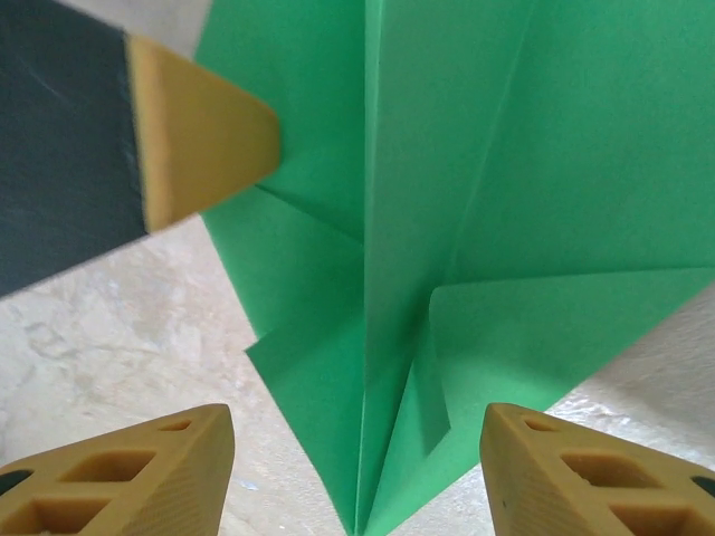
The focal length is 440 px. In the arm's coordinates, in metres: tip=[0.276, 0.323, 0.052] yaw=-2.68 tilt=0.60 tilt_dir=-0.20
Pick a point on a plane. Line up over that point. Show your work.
Plane: at (447, 190)
Spot straight below the gripper: (405, 383)
Gap right in the image ≈ 0.011 m
Gap up in the image ≈ 0.051 m
Image right, in the arm's axes = (cos(yaw), sin(yaw)) = (cos(-2.68), sin(-2.68)) = (-0.895, -0.445)
Image up, in the arm's axes = (-sin(yaw), cos(yaw)) = (0.445, -0.895)
Move = gap right * image right + gap up * image up = 0.011 * (-0.895, -0.445) + 0.051 * (0.445, -0.895) = (0.013, -0.051) m
Goal = tip + move = (0.276, 0.323) + (0.013, -0.051) = (0.289, 0.272) m
Length of the move = sqrt(0.013^2 + (-0.051)^2) = 0.053 m
Lined up before moving (within 0.02 m)? 0.053 >= 0.02, so no
